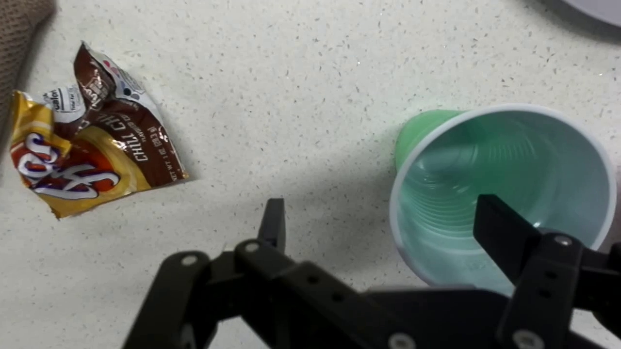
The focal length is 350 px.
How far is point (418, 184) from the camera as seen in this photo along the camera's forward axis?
0.266 metres

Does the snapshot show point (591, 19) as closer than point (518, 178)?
No

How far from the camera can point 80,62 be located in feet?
0.732

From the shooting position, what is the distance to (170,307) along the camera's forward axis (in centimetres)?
8.6

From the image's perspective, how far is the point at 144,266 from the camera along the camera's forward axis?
0.320m

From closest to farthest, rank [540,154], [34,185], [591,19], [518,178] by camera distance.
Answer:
[540,154] < [518,178] < [591,19] < [34,185]

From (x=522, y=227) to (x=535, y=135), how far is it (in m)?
0.063

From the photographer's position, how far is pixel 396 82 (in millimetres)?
254

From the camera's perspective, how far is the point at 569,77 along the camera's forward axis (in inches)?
9.54

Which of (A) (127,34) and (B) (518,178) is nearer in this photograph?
(B) (518,178)

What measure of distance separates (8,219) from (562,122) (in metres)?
0.419

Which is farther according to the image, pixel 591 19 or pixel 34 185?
pixel 34 185

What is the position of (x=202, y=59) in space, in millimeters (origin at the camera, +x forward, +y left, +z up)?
(261, 82, 82)

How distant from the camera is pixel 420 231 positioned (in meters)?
0.196

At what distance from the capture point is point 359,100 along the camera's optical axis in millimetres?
260

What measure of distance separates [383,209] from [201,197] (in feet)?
0.492

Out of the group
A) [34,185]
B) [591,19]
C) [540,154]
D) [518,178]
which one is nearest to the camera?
[540,154]

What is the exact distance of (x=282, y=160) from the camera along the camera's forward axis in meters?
0.279

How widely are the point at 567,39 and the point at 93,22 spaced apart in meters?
0.332

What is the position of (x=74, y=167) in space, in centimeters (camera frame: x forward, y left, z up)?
(26.8, 18.1, 0.2)

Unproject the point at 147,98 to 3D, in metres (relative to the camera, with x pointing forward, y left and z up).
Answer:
(0.260, 0.122, 0.053)

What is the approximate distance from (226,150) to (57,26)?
0.153 meters

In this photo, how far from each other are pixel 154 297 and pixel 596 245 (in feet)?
0.569
